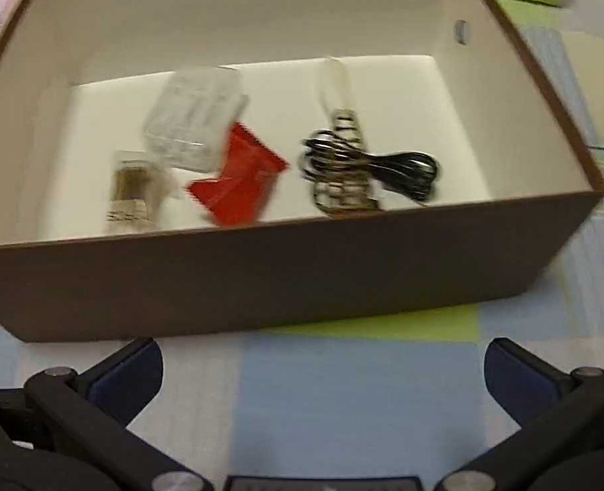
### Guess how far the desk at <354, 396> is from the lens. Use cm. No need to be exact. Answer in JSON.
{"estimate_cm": 28}

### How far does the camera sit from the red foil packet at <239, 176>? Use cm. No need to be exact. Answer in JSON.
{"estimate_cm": 32}

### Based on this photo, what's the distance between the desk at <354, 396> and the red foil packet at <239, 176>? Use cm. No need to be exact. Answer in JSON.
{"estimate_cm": 16}

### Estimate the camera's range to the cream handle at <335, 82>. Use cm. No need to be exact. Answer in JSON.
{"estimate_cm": 40}

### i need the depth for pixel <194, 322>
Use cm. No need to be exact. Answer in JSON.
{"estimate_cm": 28}

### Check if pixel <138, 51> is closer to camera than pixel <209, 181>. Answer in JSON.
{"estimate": false}

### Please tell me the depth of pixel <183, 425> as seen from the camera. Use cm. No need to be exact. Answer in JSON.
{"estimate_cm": 27}

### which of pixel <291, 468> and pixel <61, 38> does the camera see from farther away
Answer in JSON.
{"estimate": "pixel <61, 38>"}

